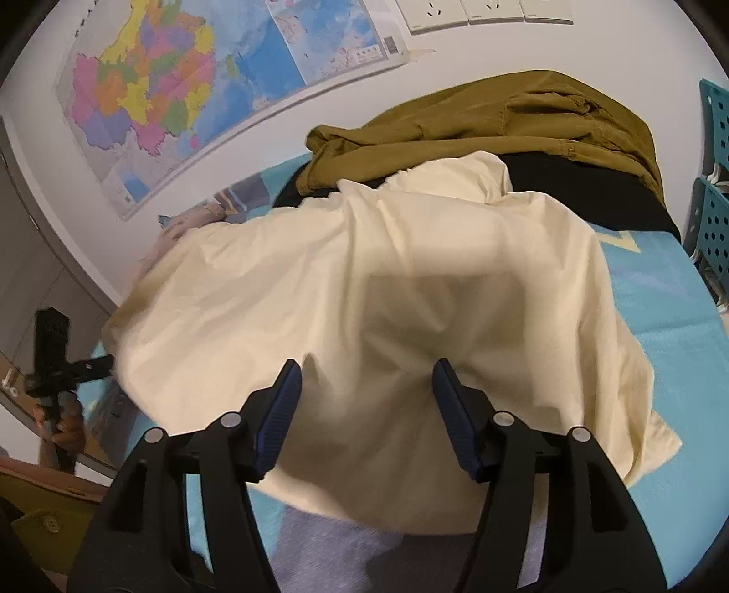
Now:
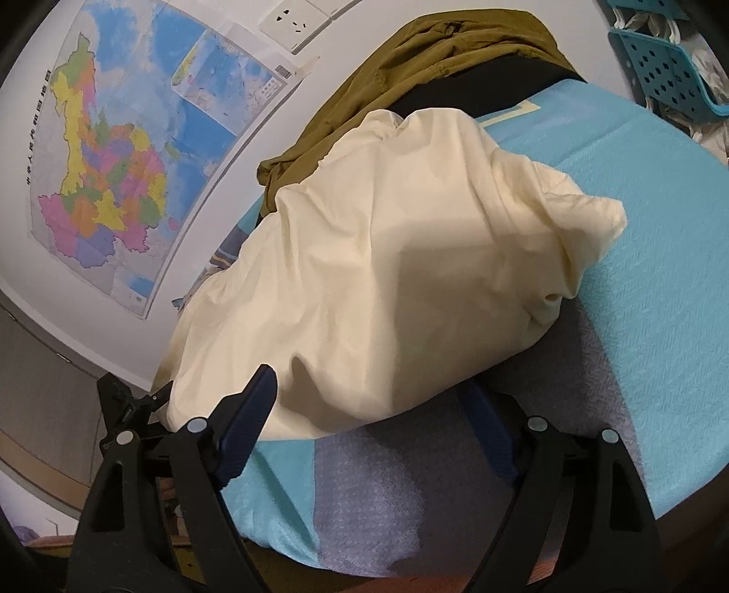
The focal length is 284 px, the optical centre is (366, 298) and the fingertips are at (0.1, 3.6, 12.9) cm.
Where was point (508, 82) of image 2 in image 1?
[624, 205]
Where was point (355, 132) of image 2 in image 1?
[455, 164]
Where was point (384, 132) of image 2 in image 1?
[490, 185]
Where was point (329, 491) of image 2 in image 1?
[296, 550]
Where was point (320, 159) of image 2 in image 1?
[401, 170]
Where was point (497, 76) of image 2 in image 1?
[617, 193]
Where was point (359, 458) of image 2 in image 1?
[342, 538]
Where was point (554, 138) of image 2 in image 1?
[644, 301]
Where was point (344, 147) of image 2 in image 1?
[438, 172]
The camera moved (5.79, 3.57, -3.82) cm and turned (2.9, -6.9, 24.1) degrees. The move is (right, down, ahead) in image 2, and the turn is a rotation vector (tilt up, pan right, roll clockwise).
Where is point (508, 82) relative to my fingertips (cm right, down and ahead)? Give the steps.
In image 1: (624, 205)
Lens distortion: too large to triangulate
Estimated depth ~ 17.2 cm
Right of the camera ~ 12.7 cm
Down from the camera ~ -19.2 cm
From the fingertips = (right, down, depth) - fingertips = (12.7, -19.2, 17.2) - (0.1, 3.6, 12.9) = (12.6, -22.8, 4.3) cm
Between the fingers? no
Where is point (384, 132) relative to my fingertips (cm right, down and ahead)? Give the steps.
In image 1: (490, 185)
Lens distortion: large, but it mostly cancels out here
With the camera's turn undone = (490, 185) rotated by (-2.9, 6.9, -24.1) degrees = (471, 147)
Disparity in x = 471 - 384 = 87 px
Pixels from centre = 471 - 366 = 105 px
Depth = (focal length * move right - pixels from centre * move ahead) / disparity = (284 * 5.79 - 105 * (-3.82)) / 87 = (1644.36 - (-401.1)) / 87 = 2045.46 / 87 = 23.5 cm
Right of the camera ~ 1.7 cm
Down from the camera ~ -15.8 cm
From the fingertips = (right, down, depth) - fingertips = (1.7, -15.8, 23.5) - (0.1, 3.6, 12.9) = (1.6, -19.4, 10.6) cm
Between the fingers? no
